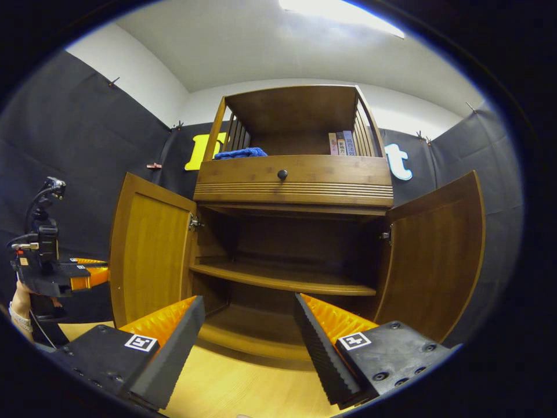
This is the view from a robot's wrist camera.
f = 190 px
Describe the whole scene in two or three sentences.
A brown wooden cabinet stands in front of dark wall coverings, with its two lower doors open and its lower shelves empty. A blue cloth and a few books sit on the open top shelf, above a closed drawer, and a yellow and a light blue letter-shaped decoration are on either side. An open gripper with orange and black fingers reaches in from the bottom, and another similar device is at the left with part of a person's hand beside it.

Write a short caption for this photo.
Open gripper facing a wooden cabinet

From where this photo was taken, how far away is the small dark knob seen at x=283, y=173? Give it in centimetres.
47.0 centimeters.

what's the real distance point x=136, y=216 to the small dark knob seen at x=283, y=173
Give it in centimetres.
36.8 centimeters.

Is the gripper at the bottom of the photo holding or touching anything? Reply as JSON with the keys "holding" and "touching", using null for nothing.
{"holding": null, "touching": null}

